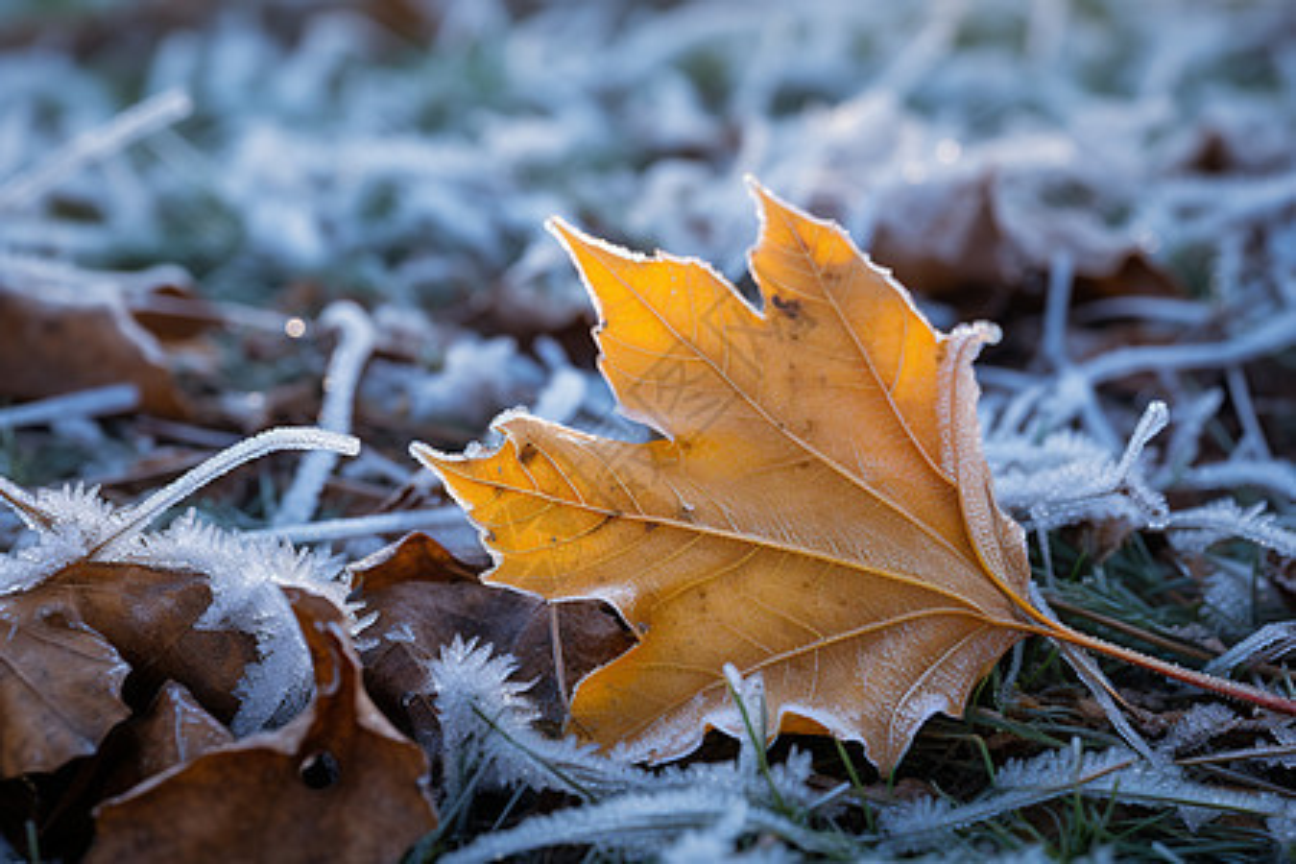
> Tell me if the dry leaf fragment at pixel (767, 499) is nearer to the camera than 13 cm. Reply YES or NO.
NO.
> Tell me how far into the scene the brown dried leaf at pixel (470, 612) sits, measured from the camera.
24.4 cm.
> Is the spot at pixel (1006, 548) in excess of 10 cm from the lens? Reply YES or NO.
YES.
> Say the depth of the spot at pixel (1055, 704).
24.1 cm.
> Estimate the distance between the camera and the spot at pixel (401, 637).
23.3 cm.
